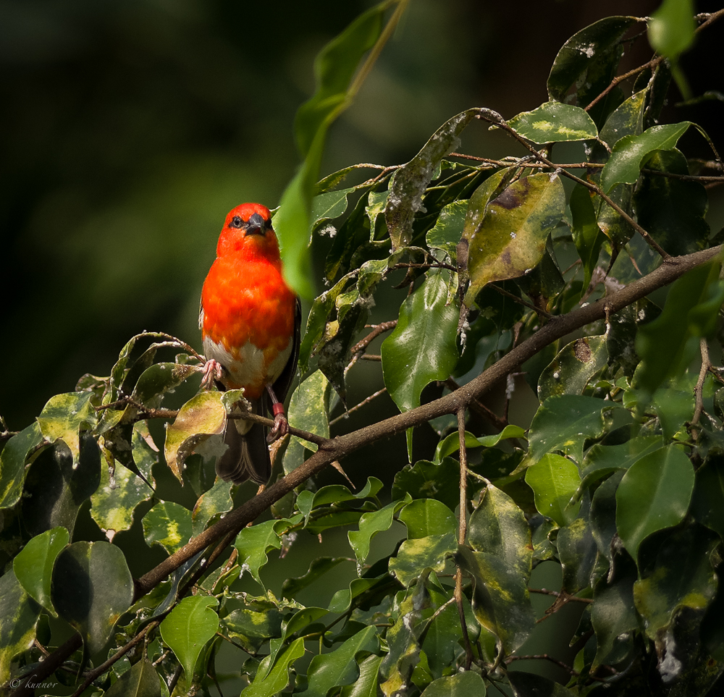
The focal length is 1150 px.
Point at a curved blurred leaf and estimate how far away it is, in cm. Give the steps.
Pixel: (419, 178)
Endpoints: (390, 239), (470, 108)
Size in the image = sqrt((470 - 390)^2 + (239 - 108)^2) = 153 px
Physical size: about 7.2 cm
Distance = focal length * physical size / size in the image = 1150 * 7.2 / 153 = 54.1 cm
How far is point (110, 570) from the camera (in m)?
0.535
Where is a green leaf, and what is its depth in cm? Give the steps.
Pixel: (499, 567)
Endpoints: (491, 485), (508, 651)
Size in the image = sqrt((508 - 491)^2 + (651 - 485)^2) = 167 px
Physical size: about 7.1 cm
Distance = focal length * physical size / size in the image = 1150 * 7.1 / 167 = 48.9 cm
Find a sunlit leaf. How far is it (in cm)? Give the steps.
Pixel: (514, 231)
Endpoints: (465, 302), (556, 174)
Size in the image = sqrt((556 - 465)^2 + (302 - 174)^2) = 157 px
Physical size: about 7.1 cm
Distance = focal length * physical size / size in the image = 1150 * 7.1 / 157 = 52.0 cm
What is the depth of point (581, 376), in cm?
62.0
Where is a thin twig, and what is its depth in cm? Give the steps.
Pixel: (460, 536)
Endpoints: (460, 408), (465, 669)
Size in the image = sqrt((465 - 460)^2 + (669 - 408)^2) = 261 px
Physical size: about 11.5 cm
Distance = focal length * physical size / size in the image = 1150 * 11.5 / 261 = 50.7 cm
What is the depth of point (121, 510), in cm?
67.9
